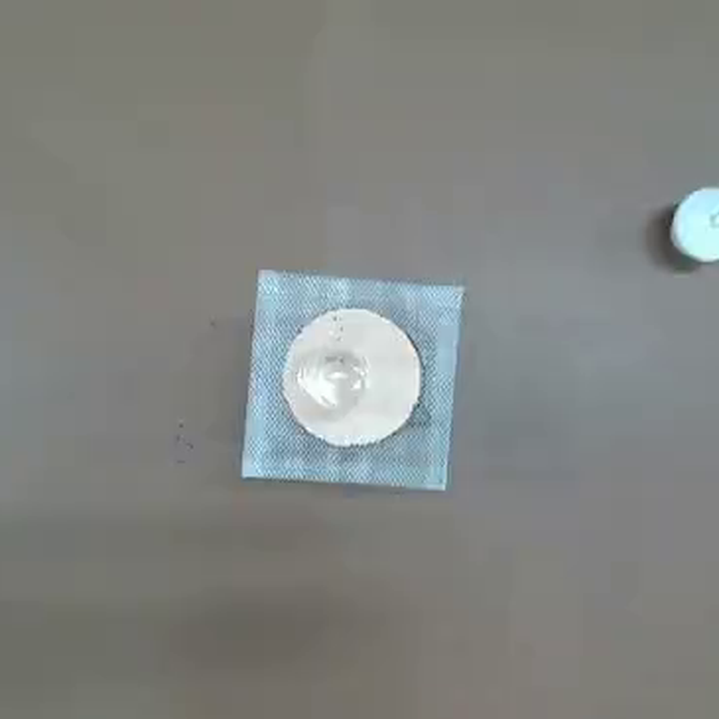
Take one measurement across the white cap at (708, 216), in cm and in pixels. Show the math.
Actual size: about 5.1 cm
Edge pixels: (708, 188), (708, 261)
Size in the image = 261 - 188 = 73 px
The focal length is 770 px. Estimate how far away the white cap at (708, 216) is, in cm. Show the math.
Distance = focal length * actual size / size in the image = 770 * 5.1 / 73 = 53.8 cm
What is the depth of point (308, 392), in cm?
45.3
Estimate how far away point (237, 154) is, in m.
0.579
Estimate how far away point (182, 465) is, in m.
0.597
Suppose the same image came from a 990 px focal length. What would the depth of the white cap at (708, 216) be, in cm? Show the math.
Distance = focal length * actual size / size in the image = 990 * 5.1 / 73 = 69.2 cm
